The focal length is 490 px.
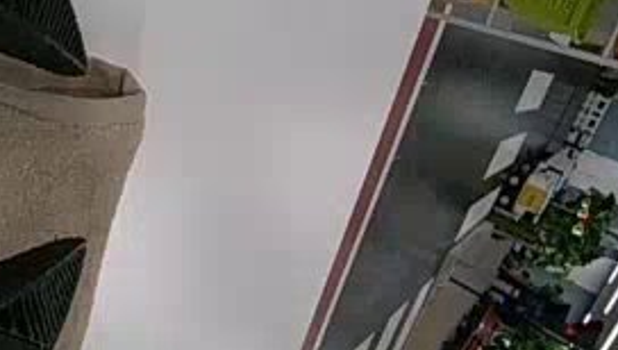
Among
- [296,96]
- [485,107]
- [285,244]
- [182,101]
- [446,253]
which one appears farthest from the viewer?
[446,253]

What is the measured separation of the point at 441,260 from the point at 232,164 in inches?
262.10

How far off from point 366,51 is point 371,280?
3.993 meters

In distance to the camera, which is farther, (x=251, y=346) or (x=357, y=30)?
(x=251, y=346)

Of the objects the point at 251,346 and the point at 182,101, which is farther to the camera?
the point at 251,346

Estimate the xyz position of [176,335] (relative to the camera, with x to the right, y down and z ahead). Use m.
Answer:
(-0.115, 0.138, 0.418)

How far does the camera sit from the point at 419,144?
367.0 cm

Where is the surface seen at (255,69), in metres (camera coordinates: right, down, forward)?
(-0.038, -0.075, 0.343)

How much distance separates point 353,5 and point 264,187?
0.552ft

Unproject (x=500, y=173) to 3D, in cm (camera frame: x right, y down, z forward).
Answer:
(280.7, -2.6, 753.6)

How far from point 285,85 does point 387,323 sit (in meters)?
5.524

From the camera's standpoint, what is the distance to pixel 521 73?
5584 mm

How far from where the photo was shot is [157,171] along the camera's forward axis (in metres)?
0.315

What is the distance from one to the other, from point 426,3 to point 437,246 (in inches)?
225.93

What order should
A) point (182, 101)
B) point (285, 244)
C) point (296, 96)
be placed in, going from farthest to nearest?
point (285, 244) > point (296, 96) > point (182, 101)

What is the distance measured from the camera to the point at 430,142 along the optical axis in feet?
12.794

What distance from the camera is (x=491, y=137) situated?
581.2 cm

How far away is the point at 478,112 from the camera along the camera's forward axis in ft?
15.632

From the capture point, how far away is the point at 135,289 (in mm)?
350

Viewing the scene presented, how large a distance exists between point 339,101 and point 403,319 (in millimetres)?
6125

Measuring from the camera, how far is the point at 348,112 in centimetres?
48.4

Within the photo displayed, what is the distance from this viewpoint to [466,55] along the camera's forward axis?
3684 mm
